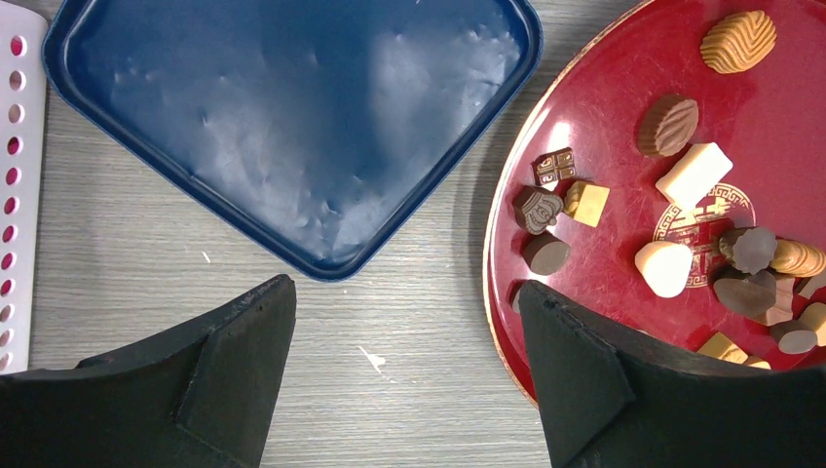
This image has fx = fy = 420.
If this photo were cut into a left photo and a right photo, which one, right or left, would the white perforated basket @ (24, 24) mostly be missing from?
right
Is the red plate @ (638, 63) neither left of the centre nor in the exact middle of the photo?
yes
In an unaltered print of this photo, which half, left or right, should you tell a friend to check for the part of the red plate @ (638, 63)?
right
